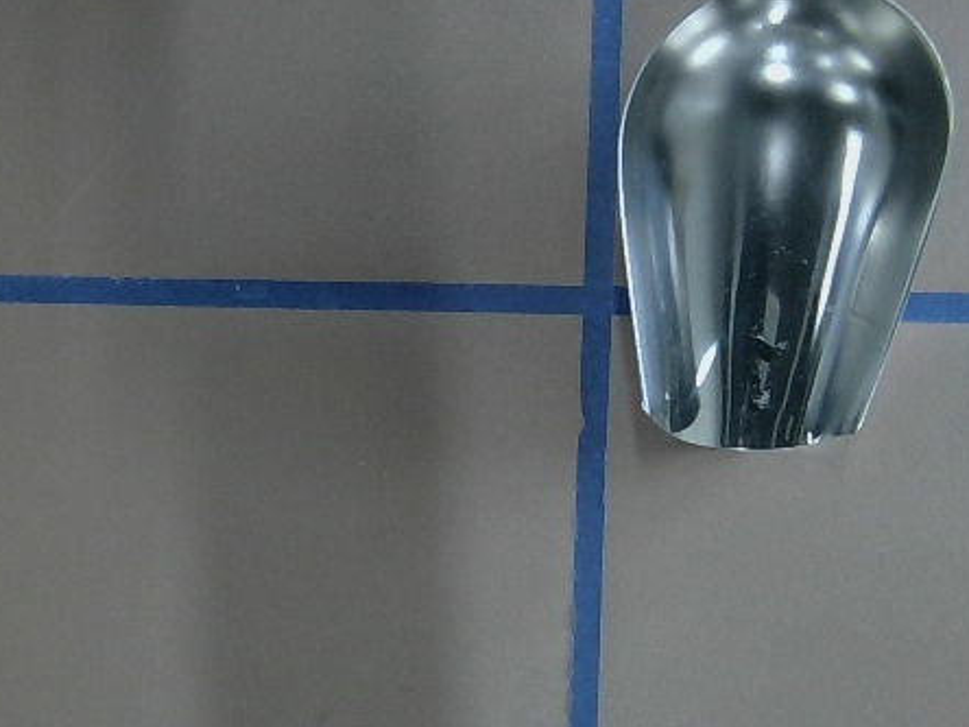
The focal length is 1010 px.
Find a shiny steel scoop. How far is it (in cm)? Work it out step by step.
Pixel: (780, 247)
Edge pixels: (618, 151), (948, 151)
Size in the image = 948 - 618 = 330 px
Real size: about 9.6 cm
Depth = focal length * real size / size in the image = 1010 * 9.6 / 330 = 29.4 cm
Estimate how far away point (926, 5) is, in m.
0.33
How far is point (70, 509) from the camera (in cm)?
36.5
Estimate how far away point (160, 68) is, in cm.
35.6
